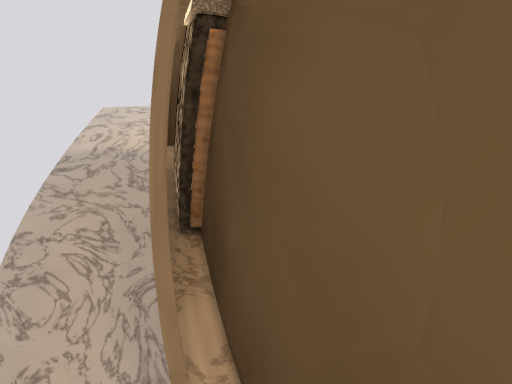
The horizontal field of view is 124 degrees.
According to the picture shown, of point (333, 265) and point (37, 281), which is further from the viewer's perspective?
point (37, 281)

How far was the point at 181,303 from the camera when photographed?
76.1 cm

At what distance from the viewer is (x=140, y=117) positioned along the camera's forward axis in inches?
86.87

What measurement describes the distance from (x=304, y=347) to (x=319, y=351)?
0.117 feet

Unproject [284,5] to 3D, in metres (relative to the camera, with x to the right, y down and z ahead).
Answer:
(0.043, -0.282, 0.280)

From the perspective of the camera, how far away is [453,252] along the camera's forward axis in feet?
0.345

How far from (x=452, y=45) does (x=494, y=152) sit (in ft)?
0.232

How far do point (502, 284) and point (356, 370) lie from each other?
162 millimetres

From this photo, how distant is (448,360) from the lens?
91 mm

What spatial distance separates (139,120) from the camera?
213.1 centimetres

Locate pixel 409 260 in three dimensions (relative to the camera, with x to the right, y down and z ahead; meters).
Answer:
(0.107, 0.048, 0.137)

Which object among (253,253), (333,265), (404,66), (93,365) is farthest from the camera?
(93,365)

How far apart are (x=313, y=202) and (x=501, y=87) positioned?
206mm

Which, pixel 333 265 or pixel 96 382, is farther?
pixel 96 382

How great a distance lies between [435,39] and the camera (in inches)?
3.97

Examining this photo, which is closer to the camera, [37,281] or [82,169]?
[37,281]

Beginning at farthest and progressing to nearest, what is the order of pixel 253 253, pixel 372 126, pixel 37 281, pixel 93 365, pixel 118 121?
pixel 118 121 > pixel 37 281 > pixel 93 365 > pixel 253 253 > pixel 372 126

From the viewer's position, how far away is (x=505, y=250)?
72 millimetres

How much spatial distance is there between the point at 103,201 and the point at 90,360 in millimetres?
832

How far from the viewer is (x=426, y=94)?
0.118 meters

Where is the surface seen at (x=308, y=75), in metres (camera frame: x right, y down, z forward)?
(0.060, -0.134, 0.245)

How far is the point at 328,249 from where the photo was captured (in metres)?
0.225

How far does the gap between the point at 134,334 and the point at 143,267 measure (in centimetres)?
29.1
